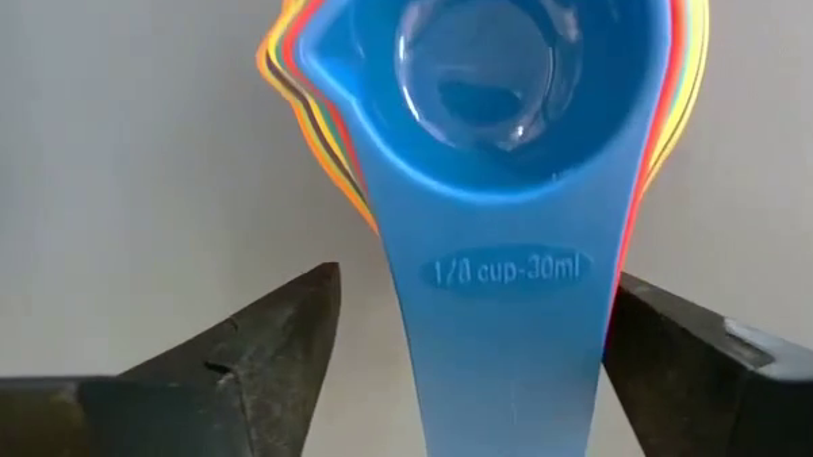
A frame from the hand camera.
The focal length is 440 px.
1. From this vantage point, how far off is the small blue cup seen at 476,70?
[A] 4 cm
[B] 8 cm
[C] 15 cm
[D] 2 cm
[B]
